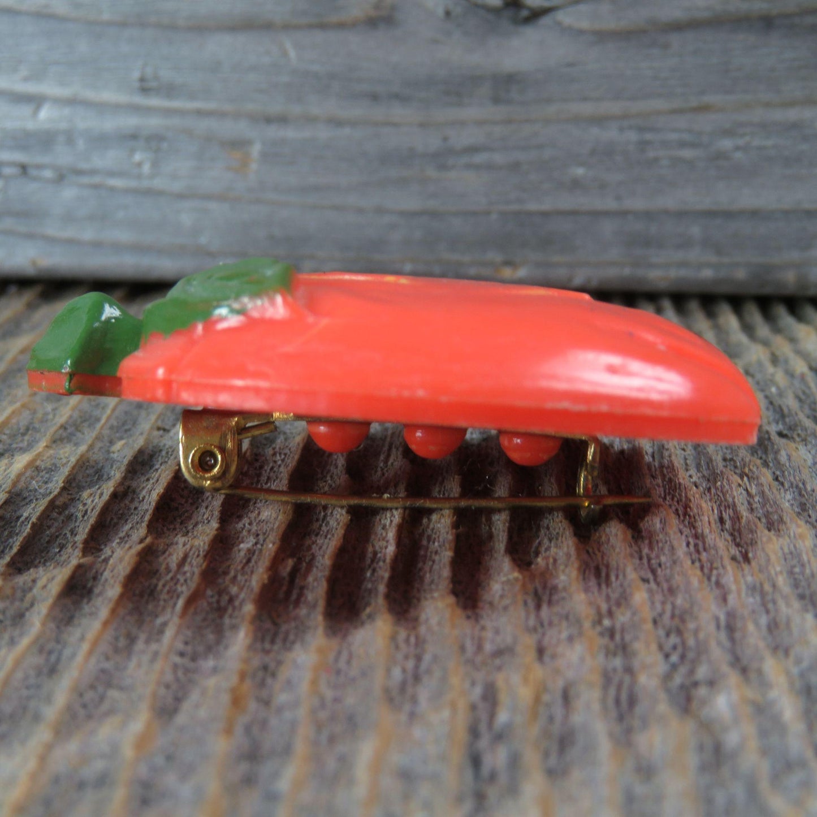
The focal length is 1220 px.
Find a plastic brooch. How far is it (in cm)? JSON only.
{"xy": [396, 371], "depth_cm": 7.6}
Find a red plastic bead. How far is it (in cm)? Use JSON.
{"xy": [528, 447], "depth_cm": 8.6}
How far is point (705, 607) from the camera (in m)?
0.080
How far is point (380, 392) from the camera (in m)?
0.076
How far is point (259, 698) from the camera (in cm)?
7.4
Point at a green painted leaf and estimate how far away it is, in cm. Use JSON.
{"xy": [216, 294], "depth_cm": 8.0}
